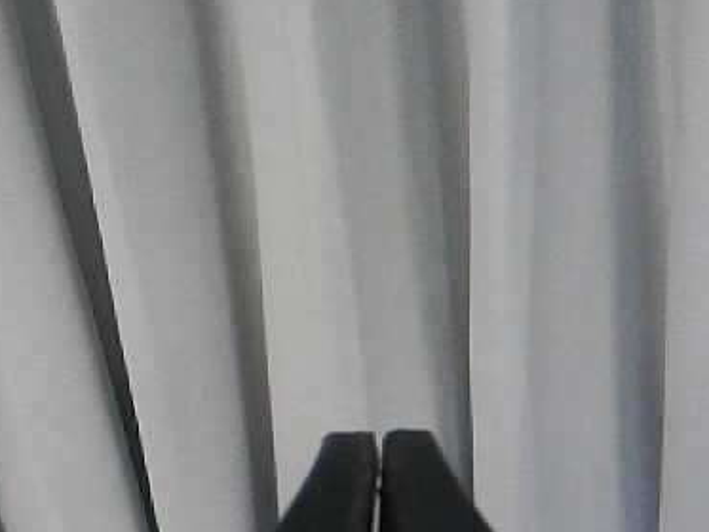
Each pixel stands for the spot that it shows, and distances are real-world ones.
Euclidean distance the spot at pixel x=10, y=403 to the spot at pixel x=97, y=206: 175mm
distance from the spot at pixel x=645, y=280 to the spot at pixel x=352, y=147: 191mm
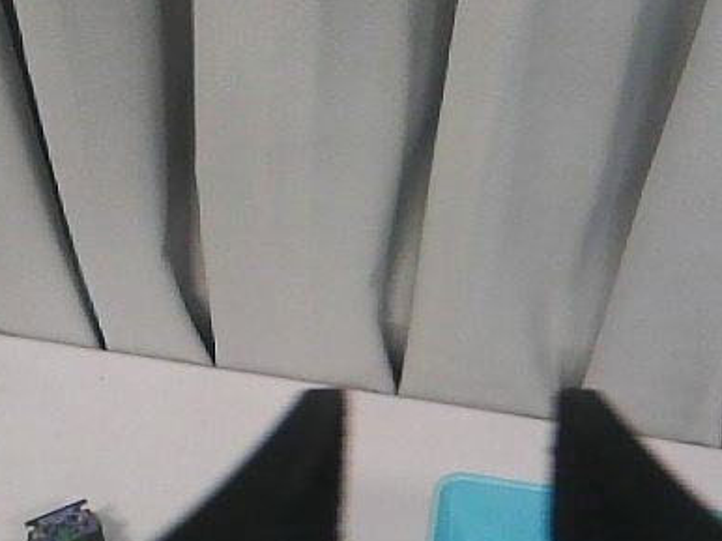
Euclidean distance the spot at pixel x=28, y=367 to the spot at pixel x=146, y=532: 164mm
distance from the spot at pixel x=433, y=412 to the spot at pixel x=345, y=371: 65mm
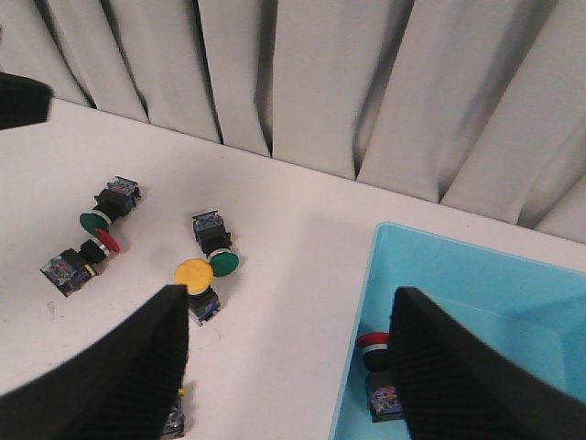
Euclidean distance the spot at pixel x=480, y=144 to the spot at pixel x=24, y=122: 446mm
distance from the spot at pixel x=317, y=42 to the spot at pixel x=249, y=357: 335mm
